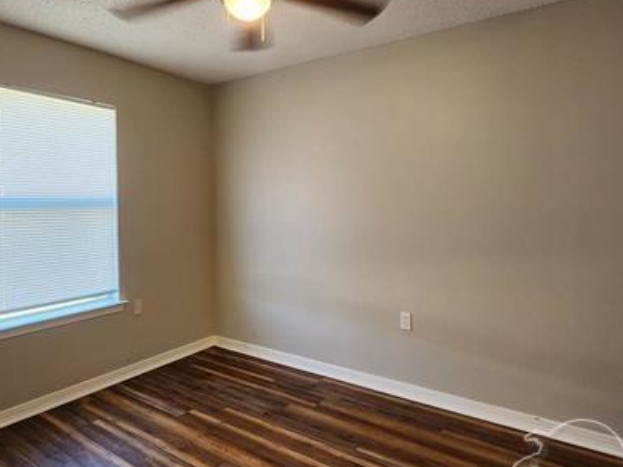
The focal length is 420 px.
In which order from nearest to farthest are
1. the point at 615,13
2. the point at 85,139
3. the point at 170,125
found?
the point at 615,13 < the point at 85,139 < the point at 170,125

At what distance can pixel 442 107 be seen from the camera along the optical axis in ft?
8.91

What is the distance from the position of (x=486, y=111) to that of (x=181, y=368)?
2.89 meters

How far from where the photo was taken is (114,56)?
9.78 ft

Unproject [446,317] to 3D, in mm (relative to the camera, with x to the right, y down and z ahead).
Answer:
(851, 531, 2821)

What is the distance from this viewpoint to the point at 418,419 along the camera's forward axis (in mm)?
2679

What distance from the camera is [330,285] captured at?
130 inches

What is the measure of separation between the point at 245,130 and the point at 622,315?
2871 millimetres

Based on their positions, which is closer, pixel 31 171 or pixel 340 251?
pixel 31 171

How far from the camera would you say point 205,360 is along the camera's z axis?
3.56 m

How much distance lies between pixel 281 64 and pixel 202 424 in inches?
104

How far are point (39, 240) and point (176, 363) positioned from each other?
147cm

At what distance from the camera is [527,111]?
8.07ft

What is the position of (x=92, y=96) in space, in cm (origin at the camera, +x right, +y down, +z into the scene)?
(-157, -98, 286)

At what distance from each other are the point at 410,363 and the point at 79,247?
8.04 ft

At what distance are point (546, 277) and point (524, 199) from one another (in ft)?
1.50

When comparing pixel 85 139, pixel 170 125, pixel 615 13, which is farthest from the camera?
pixel 170 125

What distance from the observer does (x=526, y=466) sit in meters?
2.23

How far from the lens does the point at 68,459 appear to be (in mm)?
2175

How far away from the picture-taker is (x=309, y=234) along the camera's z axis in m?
3.35

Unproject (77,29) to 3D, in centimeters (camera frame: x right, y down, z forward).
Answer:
(-148, -129, 249)

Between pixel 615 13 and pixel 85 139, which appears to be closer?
pixel 615 13
